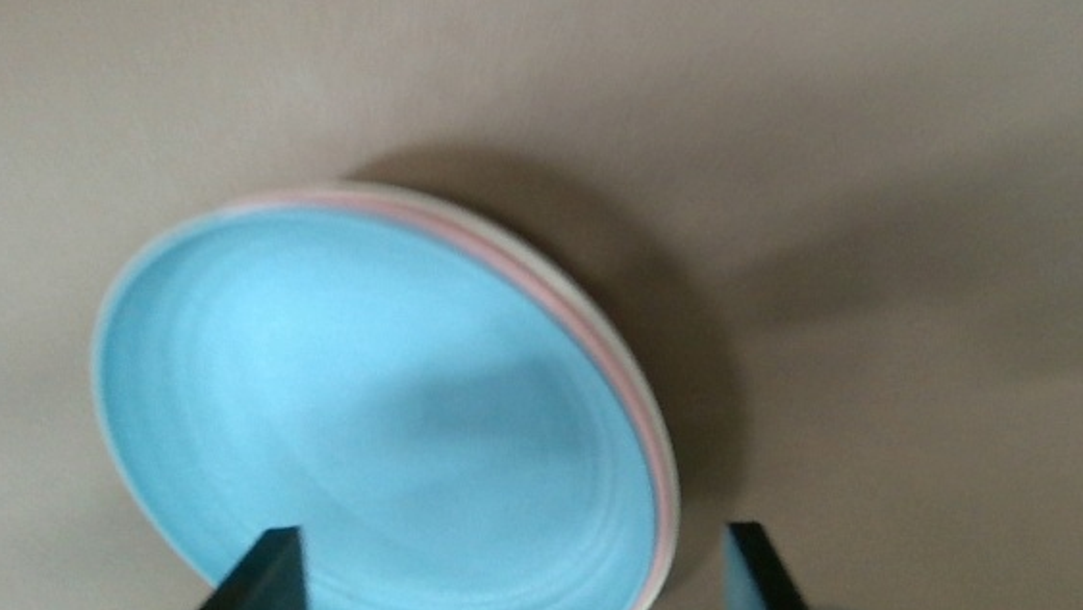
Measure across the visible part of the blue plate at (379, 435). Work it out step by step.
Physical span ~ 19.6 cm
Opposite edges: (120, 277), (634, 605)
Apparent span = sqrt((634 - 120)**2 + (605 - 277)**2) = 610 px
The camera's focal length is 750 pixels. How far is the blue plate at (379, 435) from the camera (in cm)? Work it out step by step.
Distance = focal length * physical span / apparent span = 750 * 19.6 / 610 = 24.1 cm
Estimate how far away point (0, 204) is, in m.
0.313
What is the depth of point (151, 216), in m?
0.287
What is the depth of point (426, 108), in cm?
23.6
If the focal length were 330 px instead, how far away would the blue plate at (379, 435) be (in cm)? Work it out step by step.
Distance = focal length * physical span / apparent span = 330 * 19.6 / 610 = 10.6 cm
